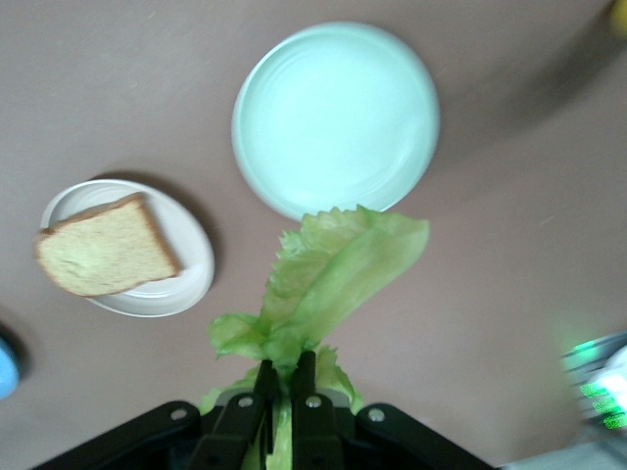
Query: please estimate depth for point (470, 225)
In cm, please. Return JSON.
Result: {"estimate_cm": 45.9}
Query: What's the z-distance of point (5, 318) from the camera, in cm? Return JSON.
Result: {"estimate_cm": 55.2}
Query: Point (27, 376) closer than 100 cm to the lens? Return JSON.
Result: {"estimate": true}
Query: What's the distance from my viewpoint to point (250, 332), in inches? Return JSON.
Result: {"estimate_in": 6.2}
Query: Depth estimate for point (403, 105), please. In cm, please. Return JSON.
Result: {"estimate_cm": 37.6}
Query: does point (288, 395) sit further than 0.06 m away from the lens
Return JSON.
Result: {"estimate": true}
